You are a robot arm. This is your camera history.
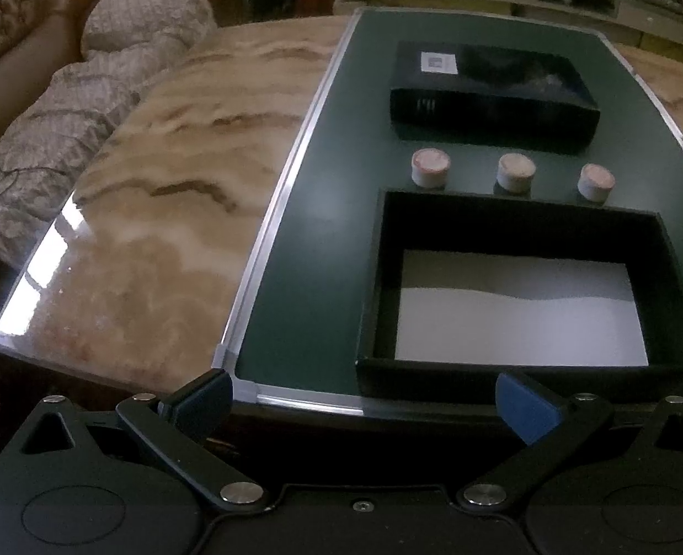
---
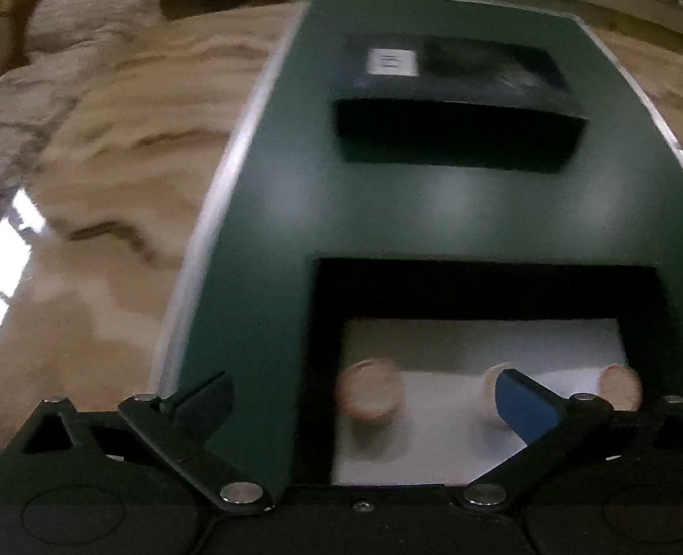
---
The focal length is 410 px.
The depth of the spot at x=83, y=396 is 28.6 centimeters.
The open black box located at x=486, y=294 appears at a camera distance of 27.1 centimeters.
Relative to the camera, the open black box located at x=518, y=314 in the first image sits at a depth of 31.4 centimeters.
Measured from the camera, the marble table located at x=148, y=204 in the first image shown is 46.3 centimeters away.
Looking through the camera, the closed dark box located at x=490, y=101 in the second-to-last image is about 43.6 centimeters away.
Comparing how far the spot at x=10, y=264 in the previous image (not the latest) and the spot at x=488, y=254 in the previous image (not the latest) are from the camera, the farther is the spot at x=10, y=264 in the previous image (not the latest).
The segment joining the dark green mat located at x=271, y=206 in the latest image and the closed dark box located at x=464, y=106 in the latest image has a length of 20.8 centimeters.
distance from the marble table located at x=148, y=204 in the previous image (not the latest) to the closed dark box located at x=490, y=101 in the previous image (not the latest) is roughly 43.0 centimeters
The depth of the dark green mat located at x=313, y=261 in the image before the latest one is 37.0 centimeters.
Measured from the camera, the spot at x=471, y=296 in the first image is 32.8 centimeters away.
